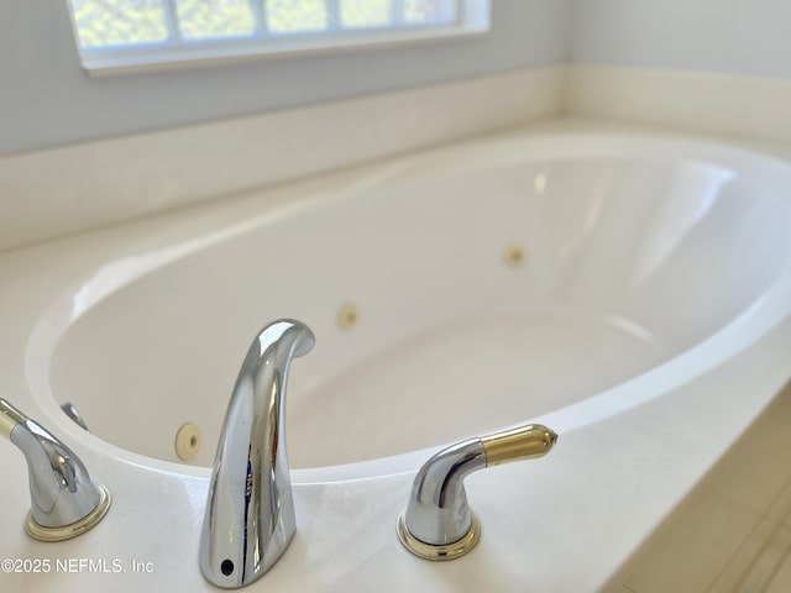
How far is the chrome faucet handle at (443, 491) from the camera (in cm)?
56.6
